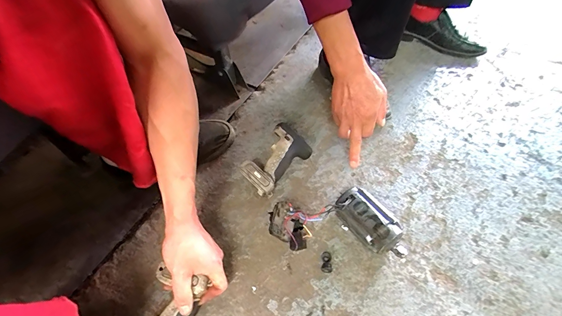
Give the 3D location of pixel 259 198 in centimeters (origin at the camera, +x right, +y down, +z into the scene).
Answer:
(-4.3, 8.2, 59.8)

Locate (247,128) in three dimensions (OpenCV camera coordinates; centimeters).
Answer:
(-8.3, -7.2, 72.2)

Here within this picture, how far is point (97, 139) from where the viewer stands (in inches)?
17.11

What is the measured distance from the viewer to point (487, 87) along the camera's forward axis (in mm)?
785

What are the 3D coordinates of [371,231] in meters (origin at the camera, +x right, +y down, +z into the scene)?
(0.150, 0.123, 0.497)

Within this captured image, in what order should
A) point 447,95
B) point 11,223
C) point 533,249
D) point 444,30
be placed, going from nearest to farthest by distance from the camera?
point 533,249, point 11,223, point 447,95, point 444,30

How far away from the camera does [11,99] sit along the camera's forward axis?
11.02 inches

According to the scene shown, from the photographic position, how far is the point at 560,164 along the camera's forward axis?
62.5 cm

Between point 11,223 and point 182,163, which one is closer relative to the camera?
point 182,163

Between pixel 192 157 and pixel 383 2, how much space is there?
54.9 centimetres

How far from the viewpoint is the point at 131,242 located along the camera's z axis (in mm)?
555

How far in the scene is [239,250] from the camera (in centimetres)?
53.6

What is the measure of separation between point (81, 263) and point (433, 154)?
74.4 centimetres

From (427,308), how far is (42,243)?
2.346 feet

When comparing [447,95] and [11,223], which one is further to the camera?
[447,95]

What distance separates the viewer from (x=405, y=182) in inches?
24.12

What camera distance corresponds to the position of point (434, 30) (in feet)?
2.82

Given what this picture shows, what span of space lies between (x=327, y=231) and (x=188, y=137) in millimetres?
305

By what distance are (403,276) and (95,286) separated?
527 millimetres

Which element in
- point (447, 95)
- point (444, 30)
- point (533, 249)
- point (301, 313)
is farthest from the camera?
point (444, 30)

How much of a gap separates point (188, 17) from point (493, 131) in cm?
72.6

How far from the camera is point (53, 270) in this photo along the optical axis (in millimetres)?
527

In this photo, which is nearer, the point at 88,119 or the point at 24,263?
the point at 88,119
